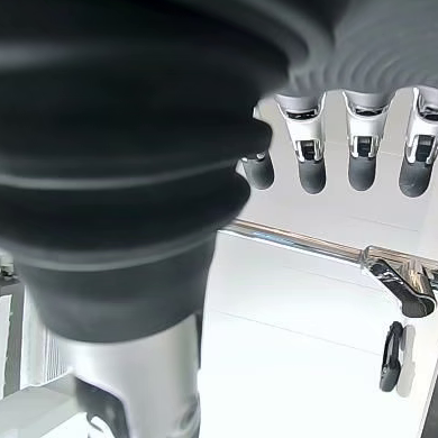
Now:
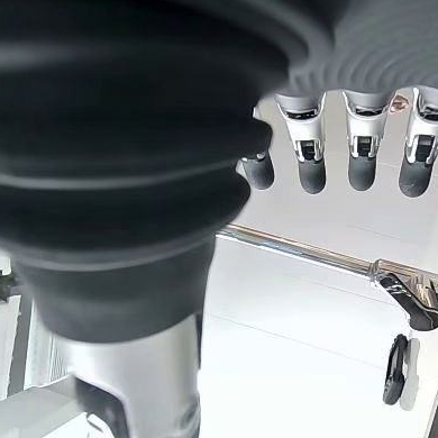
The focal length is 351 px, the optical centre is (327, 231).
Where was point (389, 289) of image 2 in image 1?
[380, 277]
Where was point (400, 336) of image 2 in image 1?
[395, 323]
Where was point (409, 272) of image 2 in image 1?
[401, 258]
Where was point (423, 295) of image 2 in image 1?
[415, 282]
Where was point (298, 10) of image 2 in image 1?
on the gripper
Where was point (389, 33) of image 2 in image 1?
on the gripper
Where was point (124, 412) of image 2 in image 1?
on the gripper
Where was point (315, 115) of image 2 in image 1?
on the gripper
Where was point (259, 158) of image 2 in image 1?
on the gripper
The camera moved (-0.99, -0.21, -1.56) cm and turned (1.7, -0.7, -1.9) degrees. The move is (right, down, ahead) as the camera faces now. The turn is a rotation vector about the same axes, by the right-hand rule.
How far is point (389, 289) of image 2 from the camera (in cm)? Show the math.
In image 1: (380, 277)
Lens distortion: small
Without the rotation = (380, 277) rotated by (-1.7, 0.7, 1.9) degrees = (383, 290)
Shift in x = 383 - 389 = -6 px, too small to triangulate
Depth by eye ~ 43.1 cm
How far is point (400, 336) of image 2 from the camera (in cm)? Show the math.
In image 1: (395, 323)
Lens distortion: small
Without the rotation = (395, 323) rotated by (-1.7, 0.7, 1.9) degrees = (397, 337)
Shift in x = 397 - 400 = -3 px, too small to triangulate
Depth by eye ~ 87.3 cm
